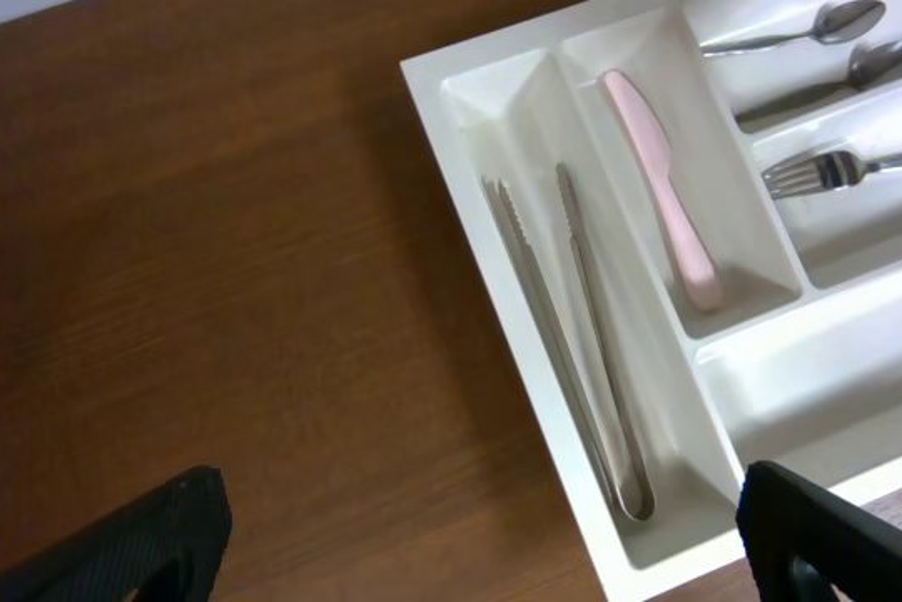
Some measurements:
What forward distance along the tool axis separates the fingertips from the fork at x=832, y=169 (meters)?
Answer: 0.295
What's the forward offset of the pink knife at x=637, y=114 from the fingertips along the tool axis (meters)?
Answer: 0.319
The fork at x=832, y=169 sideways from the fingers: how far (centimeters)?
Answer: right by 23.2
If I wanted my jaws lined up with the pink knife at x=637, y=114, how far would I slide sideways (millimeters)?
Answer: right by 102
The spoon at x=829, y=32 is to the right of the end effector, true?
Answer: yes
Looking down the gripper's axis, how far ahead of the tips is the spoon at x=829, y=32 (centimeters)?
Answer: 36.2
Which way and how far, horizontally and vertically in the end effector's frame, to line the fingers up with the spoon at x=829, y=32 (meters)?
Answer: right by 0.245; up by 0.076
